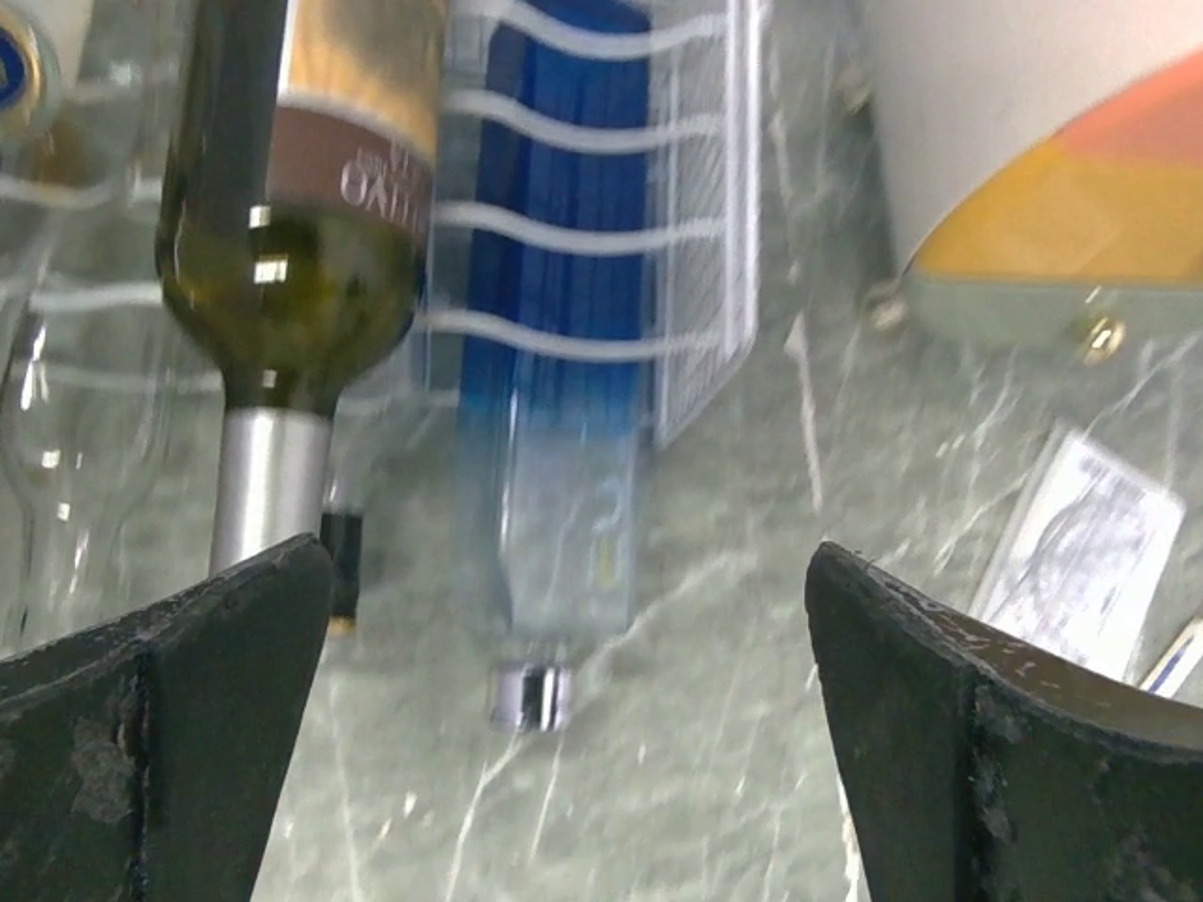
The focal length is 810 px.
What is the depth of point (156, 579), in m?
0.342
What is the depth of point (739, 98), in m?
0.274
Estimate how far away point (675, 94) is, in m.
0.319
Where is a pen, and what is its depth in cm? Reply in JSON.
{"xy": [1168, 671], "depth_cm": 39.4}
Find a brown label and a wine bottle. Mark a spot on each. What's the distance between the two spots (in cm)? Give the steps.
Brown label: pixel (359, 57), depth ≈ 21.9 cm
Wine bottle: pixel (294, 215), depth ≈ 20.9 cm
Offset in the image plane ≈ 4.8 cm
Depth offset = 21.9 - 20.9 = 1.0 cm
Straight-line distance = √(offset in the image plane² + depth offset²) = √(4.8² + 1.0²) = 4.9 cm
